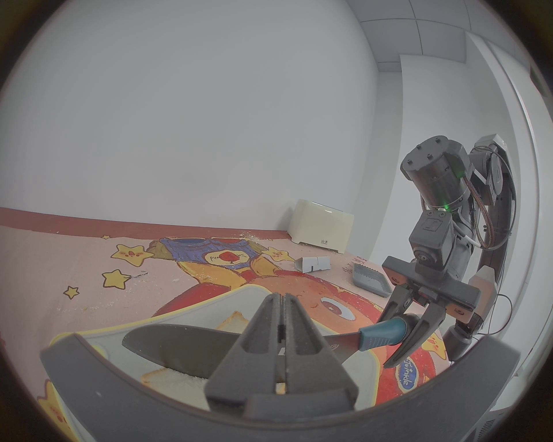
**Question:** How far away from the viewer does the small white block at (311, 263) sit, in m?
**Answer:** 0.323 meters

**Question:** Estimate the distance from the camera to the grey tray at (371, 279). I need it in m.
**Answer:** 0.352 meters

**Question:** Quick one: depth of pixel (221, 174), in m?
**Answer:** 0.401 meters

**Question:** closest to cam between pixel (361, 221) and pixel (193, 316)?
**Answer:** pixel (193, 316)

